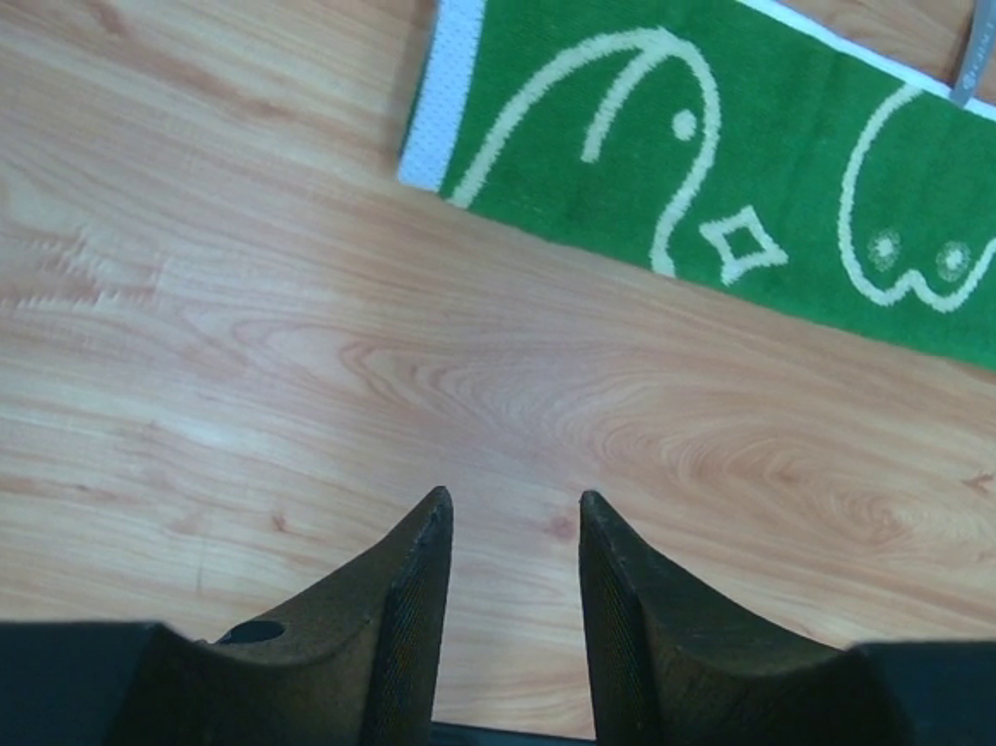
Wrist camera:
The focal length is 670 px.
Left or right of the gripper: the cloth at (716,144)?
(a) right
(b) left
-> (a)
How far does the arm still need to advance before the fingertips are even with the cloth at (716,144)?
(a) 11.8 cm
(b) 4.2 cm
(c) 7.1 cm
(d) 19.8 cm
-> (d)
